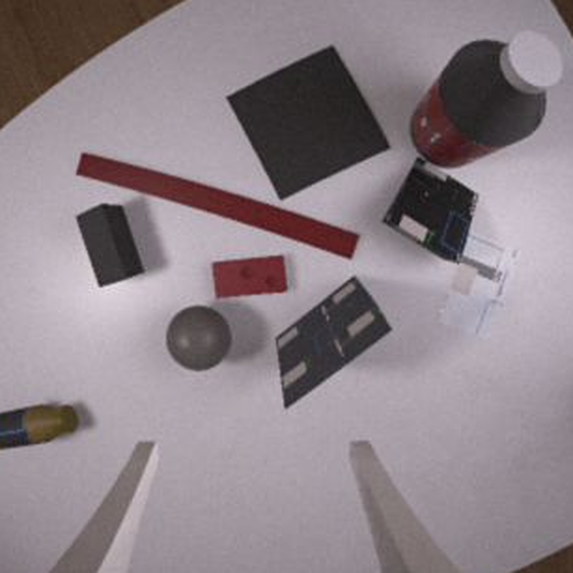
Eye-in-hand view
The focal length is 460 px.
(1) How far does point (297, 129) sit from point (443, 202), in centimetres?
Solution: 13.7 cm
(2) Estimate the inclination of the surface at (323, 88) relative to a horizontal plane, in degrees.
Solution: 0 degrees
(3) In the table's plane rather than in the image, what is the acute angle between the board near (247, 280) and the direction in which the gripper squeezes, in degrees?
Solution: 6 degrees
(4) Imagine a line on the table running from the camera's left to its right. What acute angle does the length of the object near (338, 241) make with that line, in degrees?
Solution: 19 degrees
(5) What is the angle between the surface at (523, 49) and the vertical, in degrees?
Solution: 89 degrees
